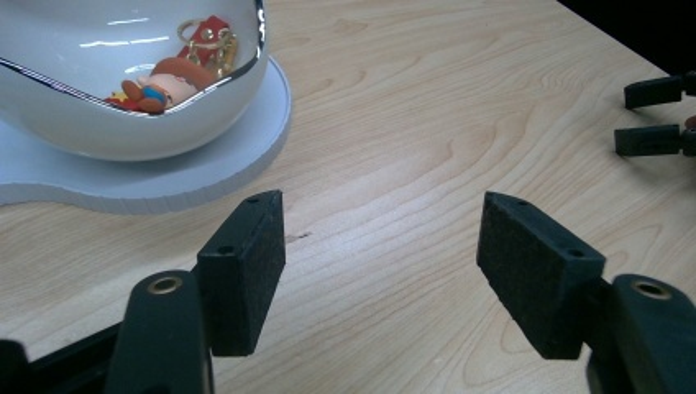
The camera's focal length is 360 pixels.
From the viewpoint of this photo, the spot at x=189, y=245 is 24.1 centimeters away.
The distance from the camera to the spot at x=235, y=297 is 7.2 centimeters.
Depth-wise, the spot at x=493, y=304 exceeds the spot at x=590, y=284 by 19.6 centimeters.
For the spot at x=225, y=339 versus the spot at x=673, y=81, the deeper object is the spot at x=673, y=81.
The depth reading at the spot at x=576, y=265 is 6.8 centimeters.
